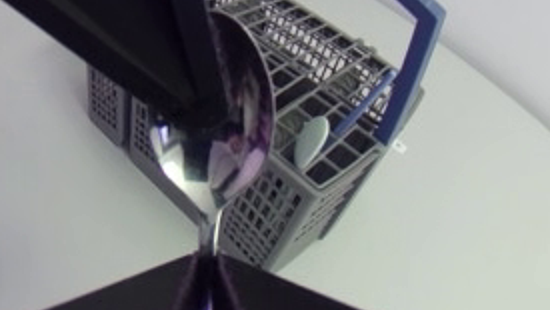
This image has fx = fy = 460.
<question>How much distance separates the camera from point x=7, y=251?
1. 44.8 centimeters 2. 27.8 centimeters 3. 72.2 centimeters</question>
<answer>2</answer>
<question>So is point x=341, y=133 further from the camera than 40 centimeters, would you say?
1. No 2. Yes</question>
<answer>1</answer>
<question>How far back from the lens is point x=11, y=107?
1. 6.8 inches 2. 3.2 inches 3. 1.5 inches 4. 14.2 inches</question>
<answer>4</answer>
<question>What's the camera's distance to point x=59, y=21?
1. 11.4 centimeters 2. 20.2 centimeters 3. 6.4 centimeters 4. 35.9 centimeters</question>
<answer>3</answer>
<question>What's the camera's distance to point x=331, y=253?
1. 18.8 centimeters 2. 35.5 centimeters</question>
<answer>2</answer>
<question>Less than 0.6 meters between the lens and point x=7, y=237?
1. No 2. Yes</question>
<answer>2</answer>
